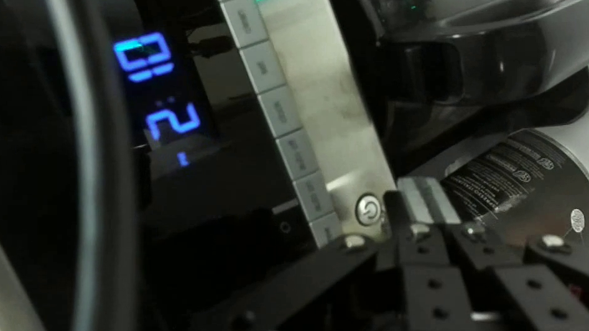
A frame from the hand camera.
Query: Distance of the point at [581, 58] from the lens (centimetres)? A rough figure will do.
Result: The point at [581, 58] lies at roughly 19cm from the camera.
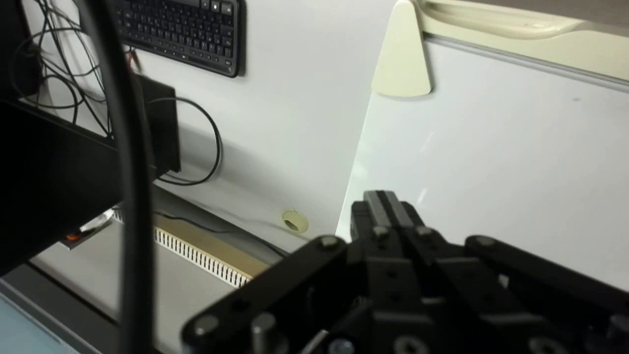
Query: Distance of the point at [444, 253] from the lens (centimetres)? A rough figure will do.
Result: The point at [444, 253] lies at roughly 12cm from the camera.
